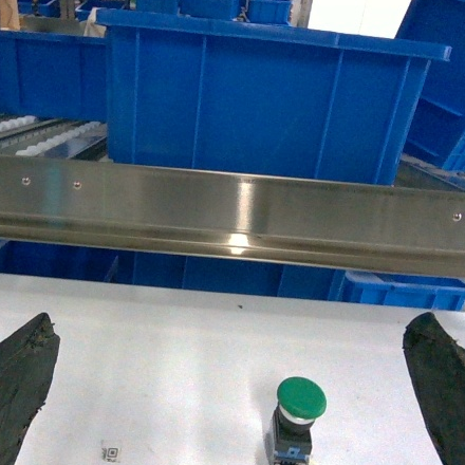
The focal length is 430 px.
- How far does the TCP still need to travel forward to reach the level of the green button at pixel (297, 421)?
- 12.8 centimetres
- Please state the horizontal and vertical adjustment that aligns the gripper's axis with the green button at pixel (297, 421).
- Right 6.6 centimetres and down 21.0 centimetres
